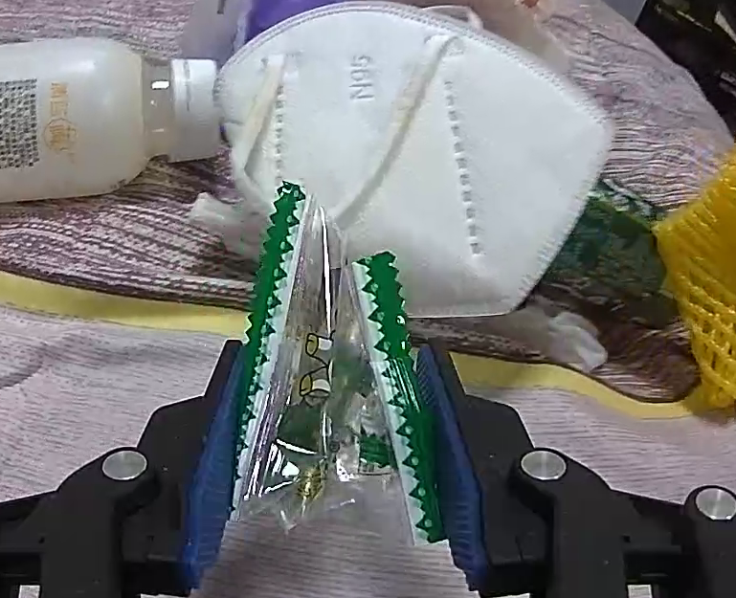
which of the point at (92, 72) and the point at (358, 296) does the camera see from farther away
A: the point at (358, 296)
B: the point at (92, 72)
B
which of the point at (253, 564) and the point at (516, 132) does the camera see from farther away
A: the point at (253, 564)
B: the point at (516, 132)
B
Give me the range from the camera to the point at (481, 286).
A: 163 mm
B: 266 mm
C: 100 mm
A
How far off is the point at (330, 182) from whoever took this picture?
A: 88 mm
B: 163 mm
B
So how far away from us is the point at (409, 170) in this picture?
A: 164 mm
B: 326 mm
A
